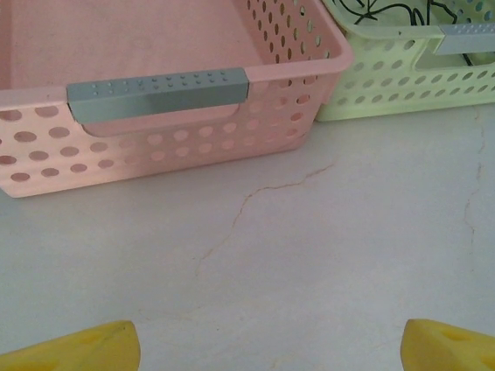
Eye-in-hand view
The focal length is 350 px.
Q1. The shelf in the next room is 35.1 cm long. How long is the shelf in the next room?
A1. The shelf in the next room is 35.1 cm long.

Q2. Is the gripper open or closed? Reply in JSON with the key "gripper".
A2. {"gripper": "open"}

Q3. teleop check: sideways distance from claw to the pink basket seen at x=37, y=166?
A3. left 12.3 centimeters

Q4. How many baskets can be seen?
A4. Two baskets can be seen.

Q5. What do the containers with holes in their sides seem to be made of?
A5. They seem to be made of plastic.

